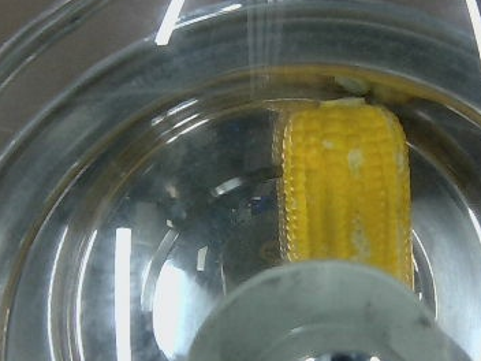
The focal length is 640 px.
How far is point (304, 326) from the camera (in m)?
0.147
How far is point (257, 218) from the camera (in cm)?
23.8
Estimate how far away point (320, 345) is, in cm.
13.7
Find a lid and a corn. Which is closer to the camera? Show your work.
Lid: pixel (89, 201), depth ≈ 20.3 cm
Corn: pixel (342, 146), depth ≈ 22.5 cm
Comparison: 20.3 < 22.5
Closer: lid
